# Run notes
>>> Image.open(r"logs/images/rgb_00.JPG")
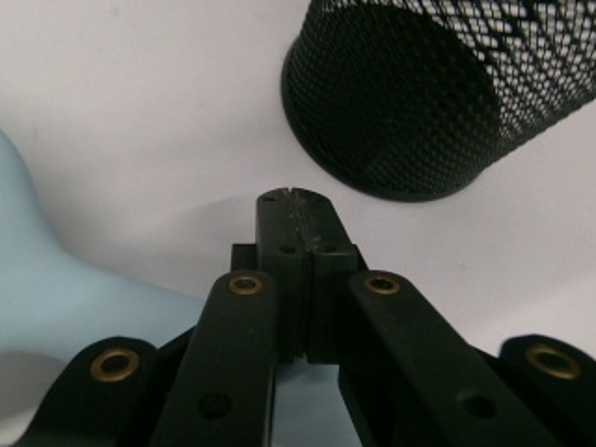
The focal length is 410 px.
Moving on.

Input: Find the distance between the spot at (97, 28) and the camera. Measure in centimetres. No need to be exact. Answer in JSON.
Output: {"value_cm": 14}
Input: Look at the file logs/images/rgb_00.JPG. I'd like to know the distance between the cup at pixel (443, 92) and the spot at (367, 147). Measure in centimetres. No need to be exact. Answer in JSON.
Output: {"value_cm": 3}
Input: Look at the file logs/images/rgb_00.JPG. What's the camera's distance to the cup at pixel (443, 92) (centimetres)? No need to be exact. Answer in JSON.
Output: {"value_cm": 9}
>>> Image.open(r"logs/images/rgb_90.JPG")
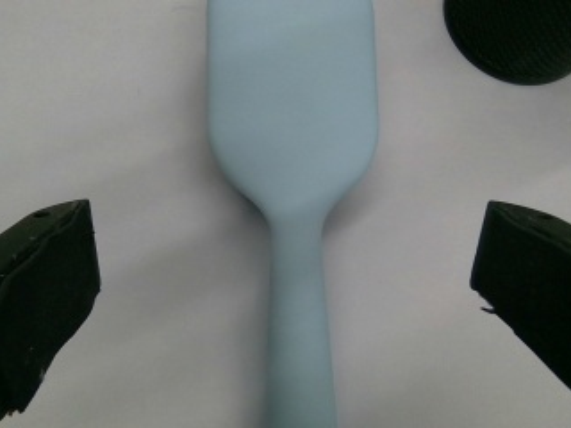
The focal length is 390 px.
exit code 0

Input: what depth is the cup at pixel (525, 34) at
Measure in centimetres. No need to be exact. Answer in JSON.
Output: {"value_cm": 18}
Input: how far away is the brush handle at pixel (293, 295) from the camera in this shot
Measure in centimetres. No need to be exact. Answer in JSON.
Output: {"value_cm": 15}
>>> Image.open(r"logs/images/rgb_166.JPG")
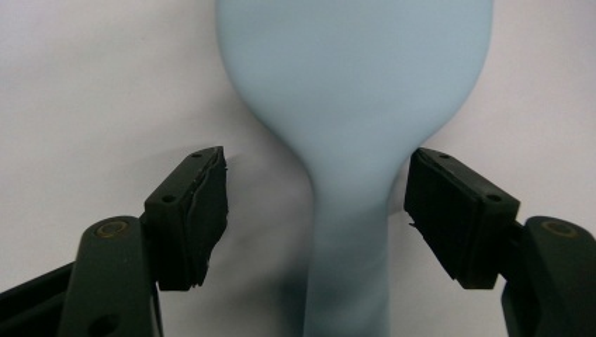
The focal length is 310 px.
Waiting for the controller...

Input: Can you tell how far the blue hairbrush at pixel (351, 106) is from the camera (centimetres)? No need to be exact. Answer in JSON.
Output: {"value_cm": 7}
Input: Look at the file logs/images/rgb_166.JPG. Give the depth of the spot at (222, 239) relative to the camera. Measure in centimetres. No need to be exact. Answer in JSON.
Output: {"value_cm": 11}
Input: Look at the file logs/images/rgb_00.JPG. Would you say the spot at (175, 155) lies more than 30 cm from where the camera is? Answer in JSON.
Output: {"value": false}
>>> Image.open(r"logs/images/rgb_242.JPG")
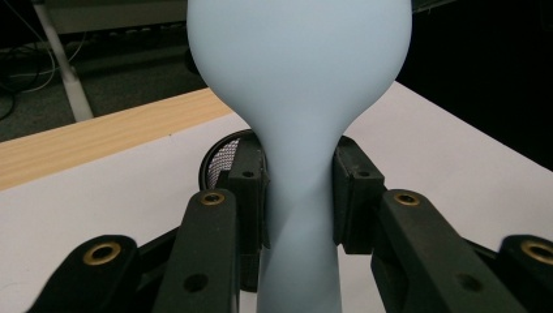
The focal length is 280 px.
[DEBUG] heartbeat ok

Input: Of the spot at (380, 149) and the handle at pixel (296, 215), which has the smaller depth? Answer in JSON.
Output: {"value": "handle at pixel (296, 215)"}
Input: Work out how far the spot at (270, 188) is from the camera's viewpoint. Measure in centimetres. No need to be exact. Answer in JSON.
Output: {"value_cm": 9}
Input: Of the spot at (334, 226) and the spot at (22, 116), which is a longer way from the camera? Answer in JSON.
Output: {"value": "spot at (22, 116)"}
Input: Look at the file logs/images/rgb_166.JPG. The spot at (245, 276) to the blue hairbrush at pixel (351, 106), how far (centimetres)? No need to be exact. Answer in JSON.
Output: {"value_cm": 7}
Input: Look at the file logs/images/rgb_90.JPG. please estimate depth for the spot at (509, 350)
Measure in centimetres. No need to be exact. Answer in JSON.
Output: {"value_cm": 19}
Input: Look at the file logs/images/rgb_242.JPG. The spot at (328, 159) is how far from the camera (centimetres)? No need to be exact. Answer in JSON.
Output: {"value_cm": 9}
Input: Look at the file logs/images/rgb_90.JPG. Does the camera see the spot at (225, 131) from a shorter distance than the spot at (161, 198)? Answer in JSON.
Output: {"value": true}
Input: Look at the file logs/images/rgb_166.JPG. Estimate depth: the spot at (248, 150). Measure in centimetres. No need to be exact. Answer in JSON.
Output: {"value_cm": 11}
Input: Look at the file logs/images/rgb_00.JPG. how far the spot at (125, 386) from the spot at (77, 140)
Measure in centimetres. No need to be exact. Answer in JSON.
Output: {"value_cm": 10}
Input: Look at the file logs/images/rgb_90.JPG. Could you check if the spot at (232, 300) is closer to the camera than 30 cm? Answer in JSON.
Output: {"value": true}
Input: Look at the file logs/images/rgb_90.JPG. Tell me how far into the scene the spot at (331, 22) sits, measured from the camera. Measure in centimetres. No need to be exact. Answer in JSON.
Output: {"value_cm": 16}
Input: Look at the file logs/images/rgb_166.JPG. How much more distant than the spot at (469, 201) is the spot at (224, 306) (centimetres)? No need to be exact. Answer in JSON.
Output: {"value_cm": 4}
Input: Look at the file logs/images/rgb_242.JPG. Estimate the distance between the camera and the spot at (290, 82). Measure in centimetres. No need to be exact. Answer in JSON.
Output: {"value_cm": 8}
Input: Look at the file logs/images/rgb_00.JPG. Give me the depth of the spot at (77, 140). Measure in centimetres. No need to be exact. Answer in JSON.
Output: {"value_cm": 12}
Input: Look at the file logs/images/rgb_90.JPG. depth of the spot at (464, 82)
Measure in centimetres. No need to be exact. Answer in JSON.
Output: {"value_cm": 21}
